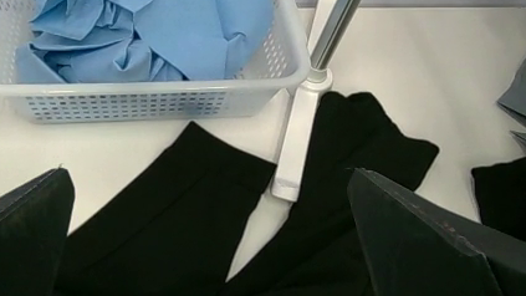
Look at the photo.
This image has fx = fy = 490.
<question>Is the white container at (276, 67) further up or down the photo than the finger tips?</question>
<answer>Up</answer>
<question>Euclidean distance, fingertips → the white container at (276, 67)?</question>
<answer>About 44.3 cm</answer>
